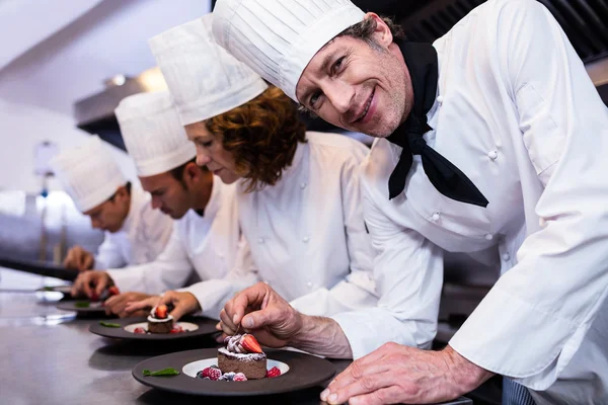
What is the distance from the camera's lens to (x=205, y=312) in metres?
2.16

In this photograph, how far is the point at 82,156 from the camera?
367cm

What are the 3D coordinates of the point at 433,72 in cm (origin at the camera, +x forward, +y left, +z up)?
(142, -31, 31)

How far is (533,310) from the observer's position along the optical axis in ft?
3.49

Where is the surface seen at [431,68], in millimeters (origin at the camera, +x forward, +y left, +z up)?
(1421, -307, 324)

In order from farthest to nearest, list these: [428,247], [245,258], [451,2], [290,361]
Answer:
[245,258]
[451,2]
[428,247]
[290,361]

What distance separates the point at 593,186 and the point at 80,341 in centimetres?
141

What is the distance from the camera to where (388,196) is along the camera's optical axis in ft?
5.25

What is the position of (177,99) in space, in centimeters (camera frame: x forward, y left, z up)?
(212, 46, 37)

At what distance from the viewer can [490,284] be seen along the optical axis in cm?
215

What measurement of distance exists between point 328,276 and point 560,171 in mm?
1067

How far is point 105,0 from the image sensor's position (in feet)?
18.1

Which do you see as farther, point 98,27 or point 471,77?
point 98,27

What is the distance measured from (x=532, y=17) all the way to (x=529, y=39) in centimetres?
6

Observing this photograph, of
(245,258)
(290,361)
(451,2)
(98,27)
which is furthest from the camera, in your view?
(98,27)

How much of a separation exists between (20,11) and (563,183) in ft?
19.4

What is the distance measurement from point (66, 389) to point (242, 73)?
128cm

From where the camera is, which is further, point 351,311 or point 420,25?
point 420,25

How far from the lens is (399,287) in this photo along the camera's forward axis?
158 cm

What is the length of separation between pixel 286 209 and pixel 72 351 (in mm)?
885

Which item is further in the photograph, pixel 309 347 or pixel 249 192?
pixel 249 192

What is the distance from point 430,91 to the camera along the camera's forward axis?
1.42 metres

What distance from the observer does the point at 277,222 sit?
215cm
